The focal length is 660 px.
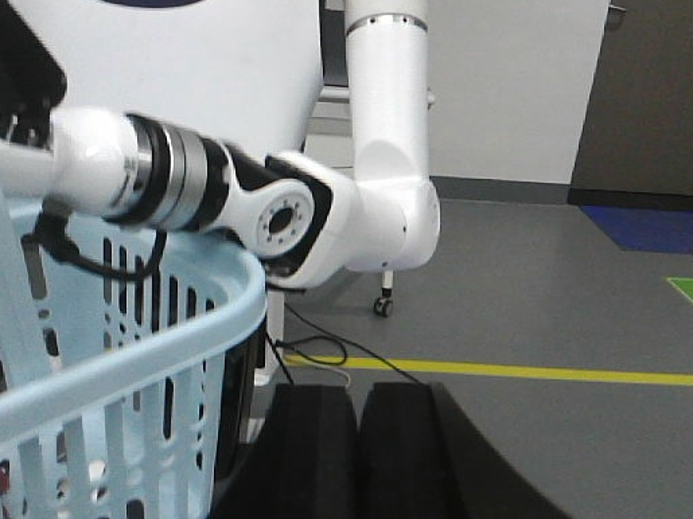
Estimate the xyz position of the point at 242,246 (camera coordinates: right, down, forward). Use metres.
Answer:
(-0.059, -0.007, 0.379)

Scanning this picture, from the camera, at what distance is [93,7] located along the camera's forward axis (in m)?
0.596

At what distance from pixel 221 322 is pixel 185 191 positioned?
0.071 meters

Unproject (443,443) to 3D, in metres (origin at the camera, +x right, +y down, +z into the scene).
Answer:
(0.014, 0.027, 0.098)

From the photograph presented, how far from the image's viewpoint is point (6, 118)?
0.288 m

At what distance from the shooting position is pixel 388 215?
0.546 m

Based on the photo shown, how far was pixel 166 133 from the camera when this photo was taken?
33.9cm

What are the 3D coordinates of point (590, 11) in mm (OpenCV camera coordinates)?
(1214, -1241, 3294)

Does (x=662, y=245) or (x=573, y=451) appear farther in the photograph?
(x=662, y=245)

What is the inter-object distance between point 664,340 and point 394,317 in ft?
3.142

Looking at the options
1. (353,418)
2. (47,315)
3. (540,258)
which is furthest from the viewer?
(540,258)

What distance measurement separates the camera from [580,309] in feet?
8.347

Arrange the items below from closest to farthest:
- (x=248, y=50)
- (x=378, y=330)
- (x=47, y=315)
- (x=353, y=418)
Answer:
1. (x=353, y=418)
2. (x=47, y=315)
3. (x=248, y=50)
4. (x=378, y=330)

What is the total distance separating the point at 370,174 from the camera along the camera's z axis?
2.134 feet

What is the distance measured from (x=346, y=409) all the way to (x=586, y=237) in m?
3.415

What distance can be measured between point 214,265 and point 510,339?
2.034m

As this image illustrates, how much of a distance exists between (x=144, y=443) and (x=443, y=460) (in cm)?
25.1

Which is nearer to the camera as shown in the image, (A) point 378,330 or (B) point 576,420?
(B) point 576,420

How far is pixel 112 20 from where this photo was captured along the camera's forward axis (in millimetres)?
597

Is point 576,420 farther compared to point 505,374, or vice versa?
point 505,374

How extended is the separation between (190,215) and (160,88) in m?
0.311

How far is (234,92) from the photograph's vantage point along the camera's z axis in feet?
2.052

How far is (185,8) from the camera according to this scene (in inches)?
23.33
